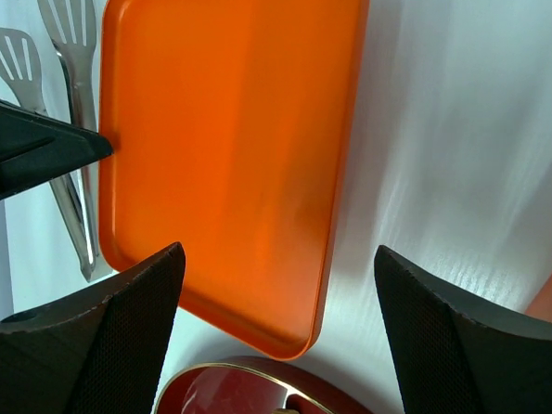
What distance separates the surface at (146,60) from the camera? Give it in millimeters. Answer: 230 millimeters
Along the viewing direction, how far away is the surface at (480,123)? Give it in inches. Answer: 6.0 inches
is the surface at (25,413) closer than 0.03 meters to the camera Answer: nope
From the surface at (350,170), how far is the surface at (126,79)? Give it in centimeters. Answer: 16.1 centimeters
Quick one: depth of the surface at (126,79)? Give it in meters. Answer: 0.243 meters
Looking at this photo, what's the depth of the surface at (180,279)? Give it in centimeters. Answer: 13.9 centimeters
